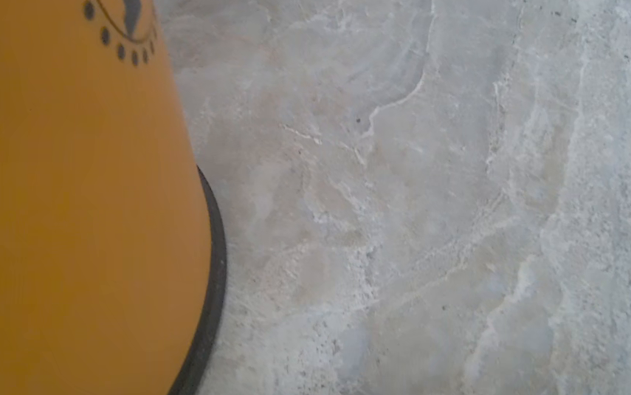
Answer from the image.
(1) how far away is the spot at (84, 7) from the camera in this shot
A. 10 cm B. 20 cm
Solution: A
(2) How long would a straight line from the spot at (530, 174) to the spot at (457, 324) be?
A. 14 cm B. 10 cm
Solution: B
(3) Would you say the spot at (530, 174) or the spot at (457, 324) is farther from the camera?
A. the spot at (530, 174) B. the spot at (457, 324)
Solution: A
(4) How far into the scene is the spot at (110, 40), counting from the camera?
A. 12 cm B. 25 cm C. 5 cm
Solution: A
